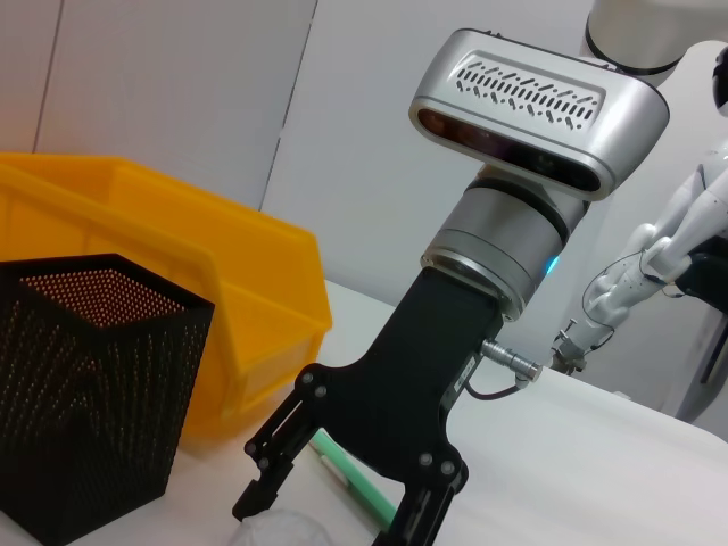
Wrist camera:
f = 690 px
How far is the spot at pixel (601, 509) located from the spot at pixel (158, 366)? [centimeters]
35 centimeters.
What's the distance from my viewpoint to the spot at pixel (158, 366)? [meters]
0.32 meters.
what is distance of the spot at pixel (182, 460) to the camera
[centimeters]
41 centimeters.
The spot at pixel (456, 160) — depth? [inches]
33 inches.
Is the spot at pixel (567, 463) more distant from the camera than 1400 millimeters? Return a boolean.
False
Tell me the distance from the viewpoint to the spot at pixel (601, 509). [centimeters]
51 centimeters.
